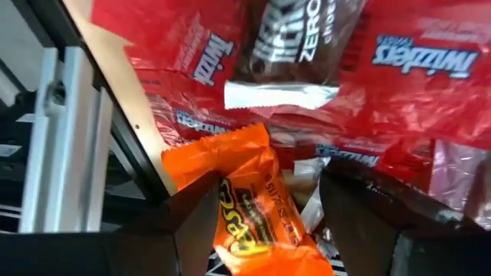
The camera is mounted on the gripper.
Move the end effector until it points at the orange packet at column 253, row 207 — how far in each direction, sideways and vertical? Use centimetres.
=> 0.9 centimeters left / 0.5 centimeters down
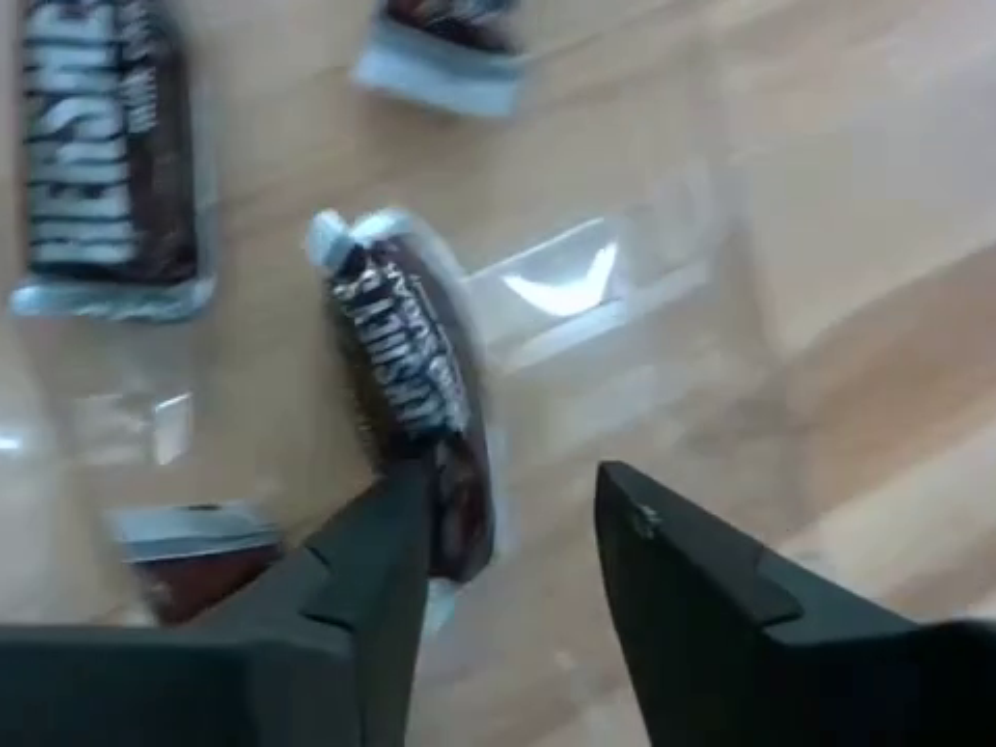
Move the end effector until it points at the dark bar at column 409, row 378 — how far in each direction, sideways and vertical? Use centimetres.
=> 1.8 centimeters left / 1.8 centimeters up
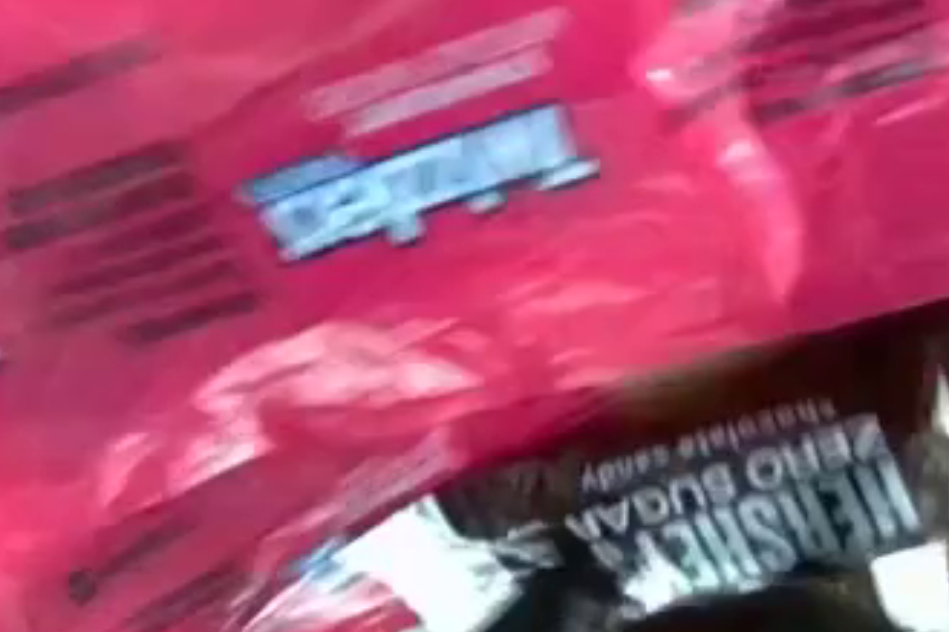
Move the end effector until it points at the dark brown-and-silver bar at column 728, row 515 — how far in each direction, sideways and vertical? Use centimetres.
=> 0.3 centimeters right / 1.5 centimeters up
